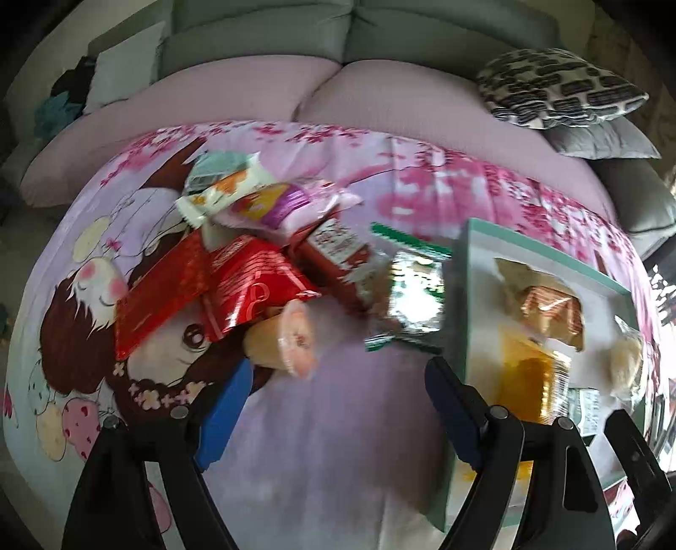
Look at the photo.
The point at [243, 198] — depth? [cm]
Looks like 17.0 centimetres.
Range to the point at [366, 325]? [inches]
Approximately 7.0 inches.
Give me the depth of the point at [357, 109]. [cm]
Roughly 34.1 centimetres from the viewpoint.
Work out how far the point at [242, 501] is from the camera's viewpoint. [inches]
Somewhere near 4.7 inches.
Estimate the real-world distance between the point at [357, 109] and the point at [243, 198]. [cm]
Approximately 30.0 centimetres.
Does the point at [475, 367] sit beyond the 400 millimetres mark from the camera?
nope
